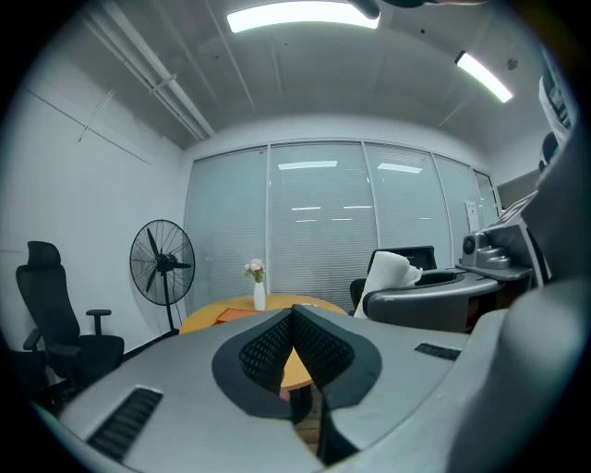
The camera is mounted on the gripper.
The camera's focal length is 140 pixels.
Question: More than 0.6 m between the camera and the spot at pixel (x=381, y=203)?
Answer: yes

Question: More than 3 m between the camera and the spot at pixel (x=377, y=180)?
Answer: no

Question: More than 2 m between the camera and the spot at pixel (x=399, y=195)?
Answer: no

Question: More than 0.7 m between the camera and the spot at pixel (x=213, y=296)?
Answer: yes

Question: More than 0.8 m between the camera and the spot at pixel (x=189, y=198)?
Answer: yes

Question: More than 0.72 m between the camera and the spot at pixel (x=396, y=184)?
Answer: yes

